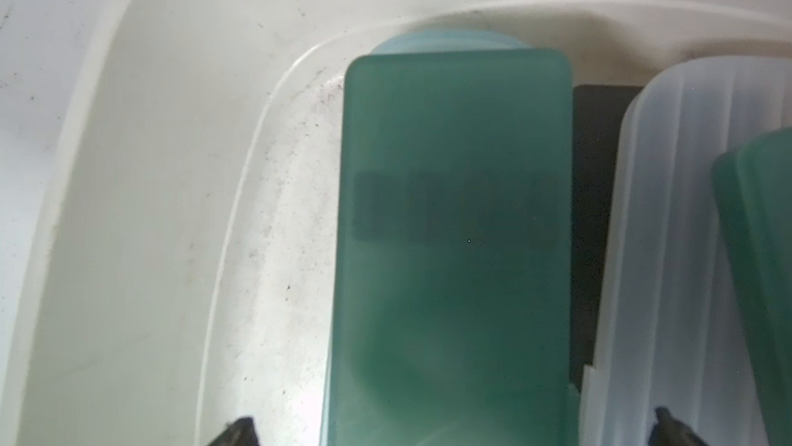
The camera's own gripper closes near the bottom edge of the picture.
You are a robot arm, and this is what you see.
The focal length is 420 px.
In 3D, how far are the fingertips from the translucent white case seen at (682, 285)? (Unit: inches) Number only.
3.3
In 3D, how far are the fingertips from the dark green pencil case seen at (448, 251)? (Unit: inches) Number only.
1.8
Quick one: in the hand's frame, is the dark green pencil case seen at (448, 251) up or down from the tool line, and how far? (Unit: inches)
up: 0.9
